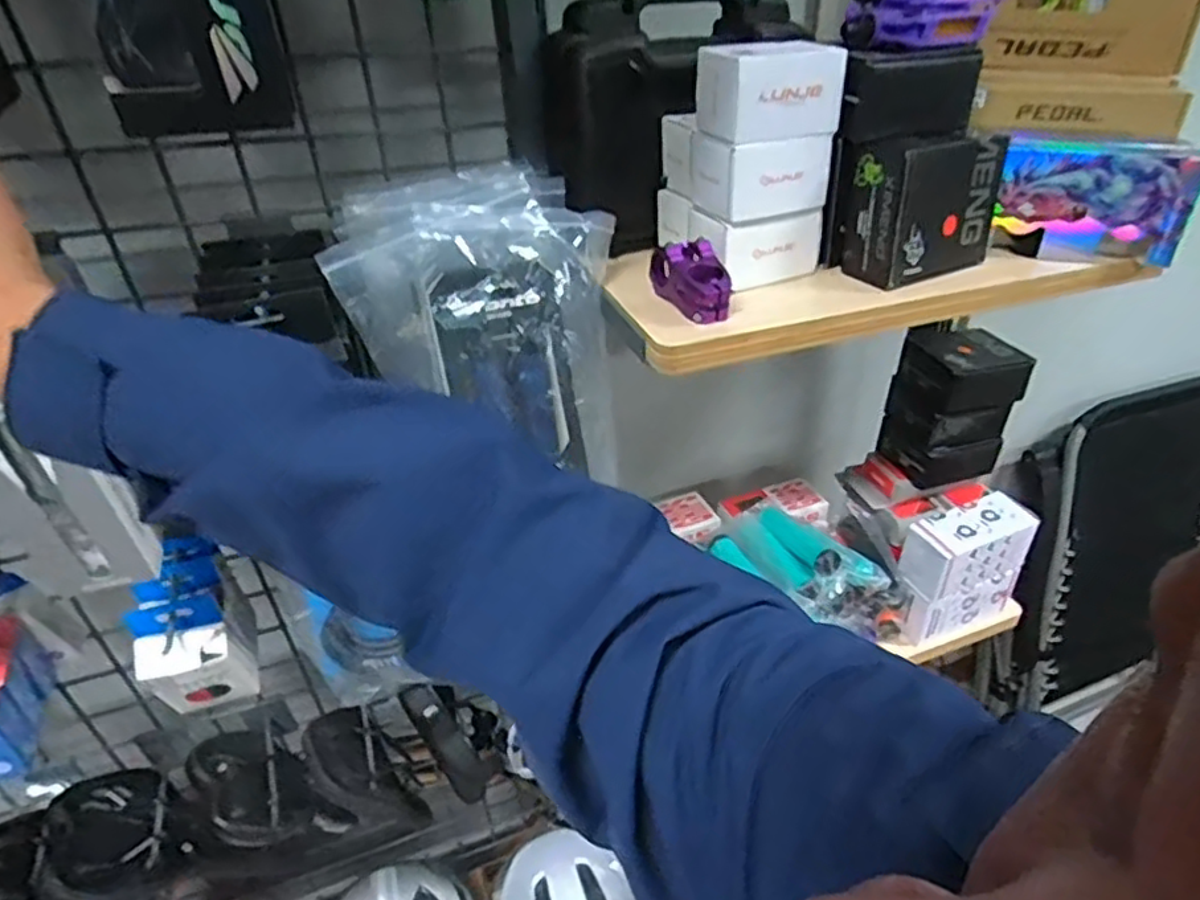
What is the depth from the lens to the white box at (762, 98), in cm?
60.3
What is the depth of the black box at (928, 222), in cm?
67.0
